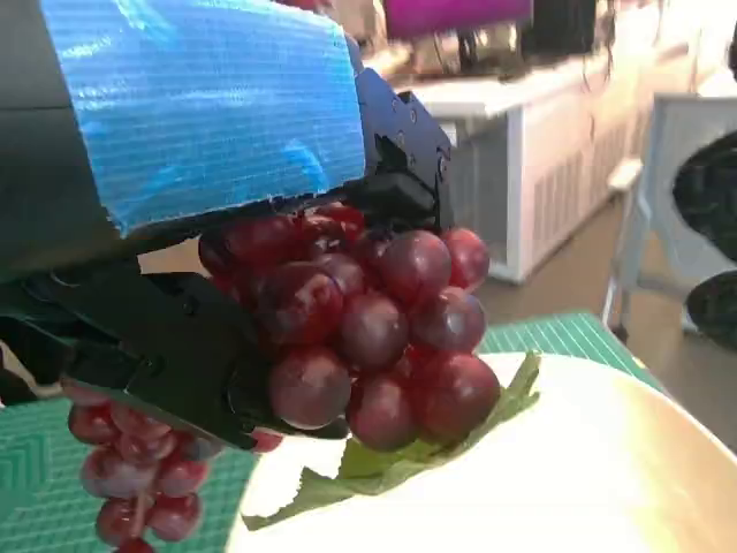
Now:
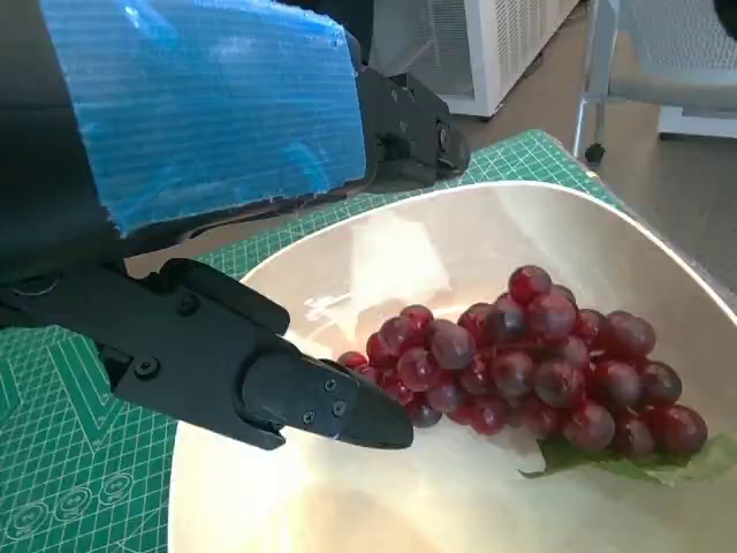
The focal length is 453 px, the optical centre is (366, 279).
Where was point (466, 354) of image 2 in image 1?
moved
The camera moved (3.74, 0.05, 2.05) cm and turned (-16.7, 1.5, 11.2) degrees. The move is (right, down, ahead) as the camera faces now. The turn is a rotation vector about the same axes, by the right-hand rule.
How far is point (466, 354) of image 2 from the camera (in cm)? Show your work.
Same point in image 1: it moved, so can't triangulate
Estimated depth ~ 20.3 cm
